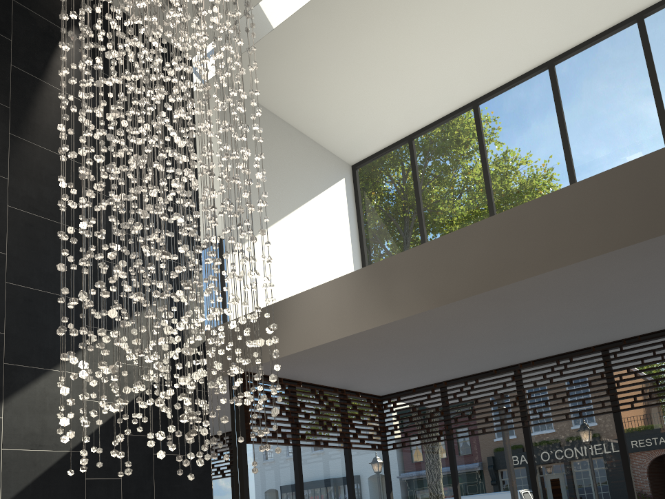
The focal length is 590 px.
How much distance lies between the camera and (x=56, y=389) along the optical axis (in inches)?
157

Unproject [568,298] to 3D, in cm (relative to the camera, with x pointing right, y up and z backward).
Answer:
(168, -35, -426)

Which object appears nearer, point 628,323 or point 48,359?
point 48,359

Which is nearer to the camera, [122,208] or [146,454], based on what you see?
[122,208]

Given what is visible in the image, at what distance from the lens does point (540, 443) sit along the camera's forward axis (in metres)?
5.63

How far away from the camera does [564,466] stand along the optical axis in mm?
5414

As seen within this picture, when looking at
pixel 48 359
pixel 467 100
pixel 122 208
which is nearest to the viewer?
pixel 122 208

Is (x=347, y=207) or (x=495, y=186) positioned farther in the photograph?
(x=347, y=207)

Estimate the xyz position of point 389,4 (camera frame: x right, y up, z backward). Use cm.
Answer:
(53, 215, -609)

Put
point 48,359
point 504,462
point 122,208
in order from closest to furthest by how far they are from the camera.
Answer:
point 122,208 < point 48,359 < point 504,462

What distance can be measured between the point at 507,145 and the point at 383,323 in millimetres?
3382

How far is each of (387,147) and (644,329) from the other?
13.1 ft

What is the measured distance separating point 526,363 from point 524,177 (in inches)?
79.4

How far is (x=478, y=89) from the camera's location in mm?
7220

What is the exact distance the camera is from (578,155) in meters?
6.38

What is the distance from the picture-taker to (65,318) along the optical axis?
10.5ft

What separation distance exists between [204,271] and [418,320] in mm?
2126

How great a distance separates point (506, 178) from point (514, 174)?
3.8 inches

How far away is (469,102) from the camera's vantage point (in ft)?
24.3

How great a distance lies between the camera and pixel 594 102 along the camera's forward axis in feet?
21.2

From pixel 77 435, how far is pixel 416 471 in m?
3.84

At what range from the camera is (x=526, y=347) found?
5.41m

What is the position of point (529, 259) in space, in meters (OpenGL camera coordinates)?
(1.25, -0.07, -3.86)
